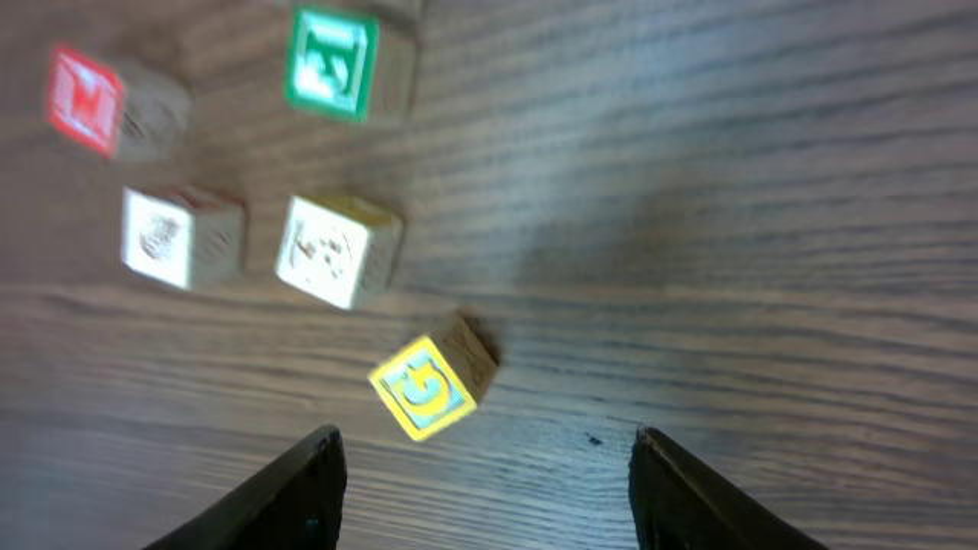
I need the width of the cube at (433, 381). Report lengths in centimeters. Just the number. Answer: 4.0
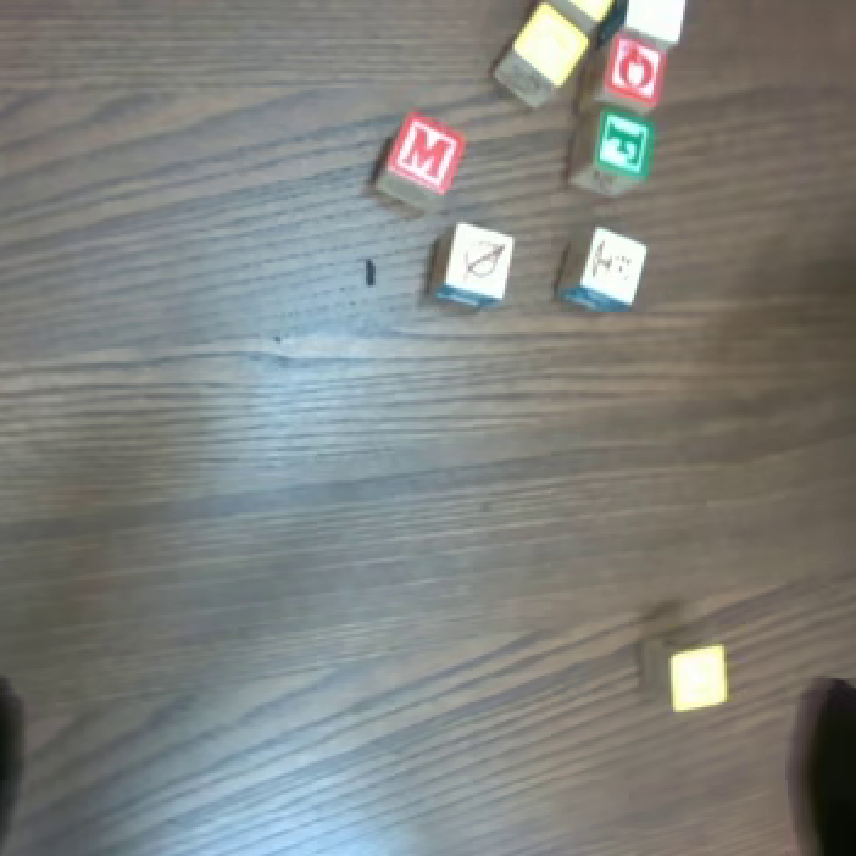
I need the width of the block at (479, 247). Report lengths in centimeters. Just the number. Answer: 3.5
